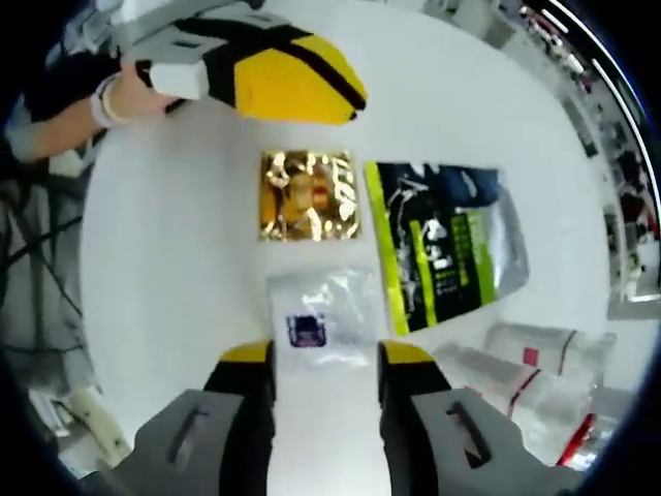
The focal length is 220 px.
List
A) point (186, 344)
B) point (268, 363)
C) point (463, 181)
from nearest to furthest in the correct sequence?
point (268, 363) < point (186, 344) < point (463, 181)

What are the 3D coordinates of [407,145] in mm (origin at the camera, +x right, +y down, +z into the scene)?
(63, -82, 155)

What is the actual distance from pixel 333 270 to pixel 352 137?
9.8 cm

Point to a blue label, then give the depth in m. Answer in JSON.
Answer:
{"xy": [307, 332], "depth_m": 0.128}

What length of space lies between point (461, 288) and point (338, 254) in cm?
9.5

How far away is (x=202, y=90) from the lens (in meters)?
0.069

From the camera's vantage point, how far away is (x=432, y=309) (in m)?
0.134

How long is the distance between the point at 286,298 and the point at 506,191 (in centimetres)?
22.6

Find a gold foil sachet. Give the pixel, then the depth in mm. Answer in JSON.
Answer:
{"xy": [310, 196], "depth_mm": 139}

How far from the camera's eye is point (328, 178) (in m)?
0.142

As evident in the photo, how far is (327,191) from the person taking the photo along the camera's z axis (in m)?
0.141

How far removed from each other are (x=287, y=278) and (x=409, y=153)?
0.427 feet

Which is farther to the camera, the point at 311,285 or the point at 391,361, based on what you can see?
the point at 311,285

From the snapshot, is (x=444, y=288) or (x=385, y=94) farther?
(x=385, y=94)

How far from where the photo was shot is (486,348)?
0.131 metres

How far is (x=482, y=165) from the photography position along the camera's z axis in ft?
0.539

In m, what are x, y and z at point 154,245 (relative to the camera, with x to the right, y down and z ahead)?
(-0.125, -0.001, 0.122)

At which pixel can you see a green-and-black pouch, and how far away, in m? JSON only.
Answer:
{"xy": [446, 243], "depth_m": 0.143}

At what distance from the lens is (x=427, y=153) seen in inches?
6.15

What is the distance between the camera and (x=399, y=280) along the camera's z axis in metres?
0.135
